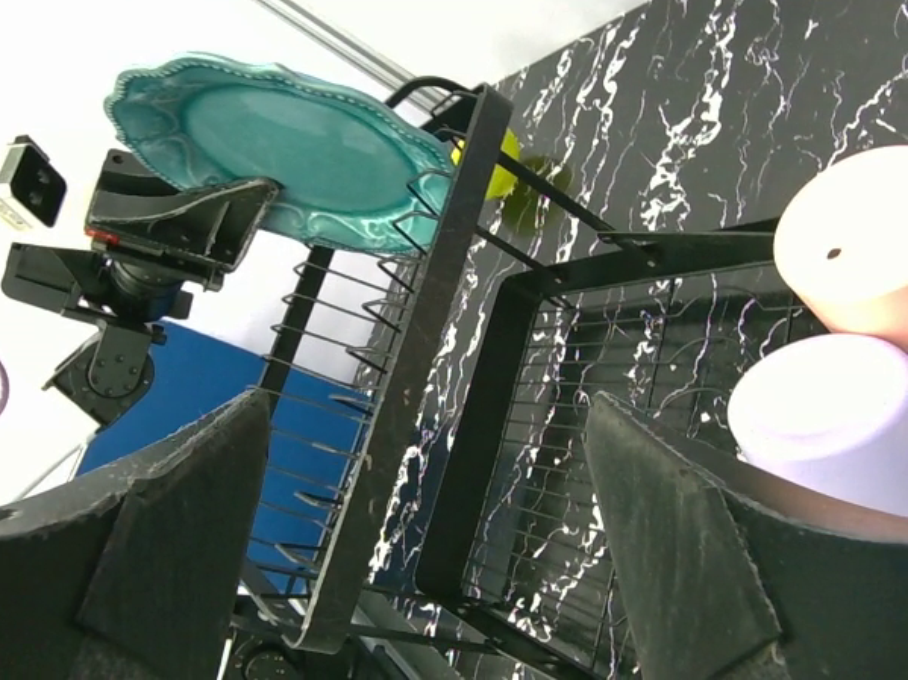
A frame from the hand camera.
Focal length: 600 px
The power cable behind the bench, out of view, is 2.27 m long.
how much further does the gripper need to advance to be level with the spot at (848,241)
In centimetres, please.
about 7.3 cm

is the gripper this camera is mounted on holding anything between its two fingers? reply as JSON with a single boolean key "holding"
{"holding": false}

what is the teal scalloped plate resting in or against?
The teal plate is in the slotted wire part of the black rack.

Looking at this frame, should the TCP go left to align with the spot at (848,241)?
no

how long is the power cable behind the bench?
The power cable is 2.27 m long.

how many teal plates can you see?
just one

